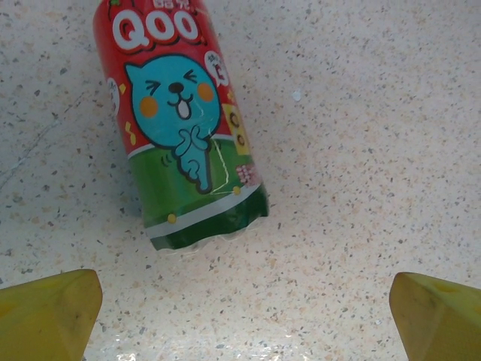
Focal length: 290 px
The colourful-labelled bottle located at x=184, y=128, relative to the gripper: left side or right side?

Left.

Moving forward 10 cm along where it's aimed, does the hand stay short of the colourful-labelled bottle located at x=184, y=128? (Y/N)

N.

